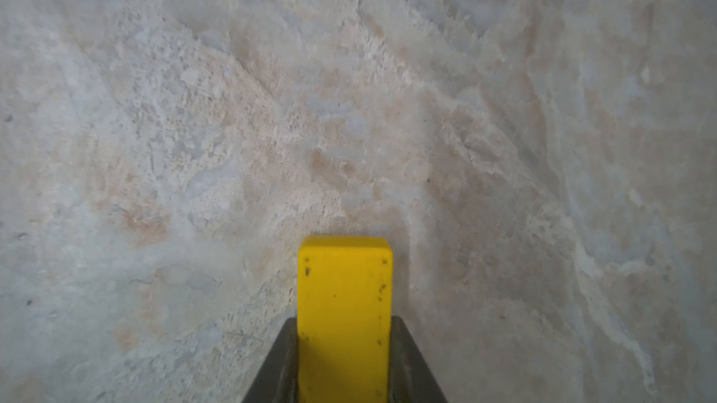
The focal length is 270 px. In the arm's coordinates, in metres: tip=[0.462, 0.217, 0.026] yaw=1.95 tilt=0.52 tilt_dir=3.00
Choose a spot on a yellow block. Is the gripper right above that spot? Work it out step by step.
Yellow block: pixel (346, 267)
Going straight down, the gripper lands at: (342, 329)
Gap right in the image: about -0.003 m
Gap up in the image: about 0.025 m
Image right, in the arm's axes = (cos(yaw), sin(yaw)) = (cos(1.95), sin(1.95)) = (-0.370, 0.929)
Image up, in the arm's axes = (-sin(yaw), cos(yaw)) = (-0.929, -0.370)
Move = gap right * image right + gap up * image up = -0.003 * (-0.370, 0.929) + 0.025 * (-0.929, -0.370) = (-0.022, -0.012) m
Goal = tip + move = (0.462, 0.217) + (-0.022, -0.012) = (0.440, 0.205) m
Distance to move = sqrt((-0.022)^2 + (-0.012)^2) = 0.025 m
Lined up (within 0.02 m)? 0.025 >= 0.02, so no
